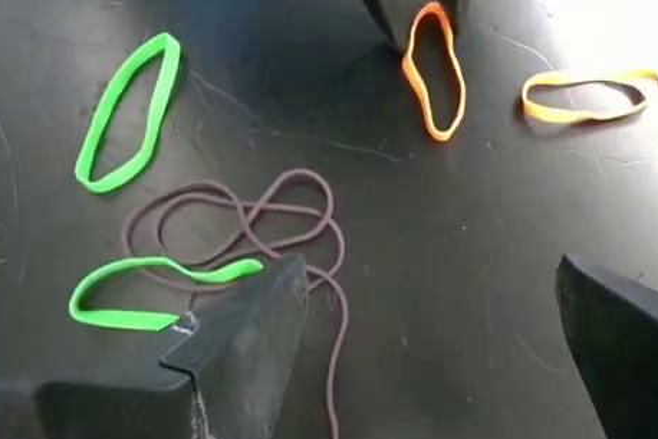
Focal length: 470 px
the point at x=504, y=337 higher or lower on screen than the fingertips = Lower.
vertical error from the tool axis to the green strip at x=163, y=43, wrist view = Up: 4.8cm.
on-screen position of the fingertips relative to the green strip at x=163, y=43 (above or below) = Below.
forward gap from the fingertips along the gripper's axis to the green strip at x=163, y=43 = 13.7cm.
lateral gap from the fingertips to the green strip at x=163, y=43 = Left: 12.2cm.
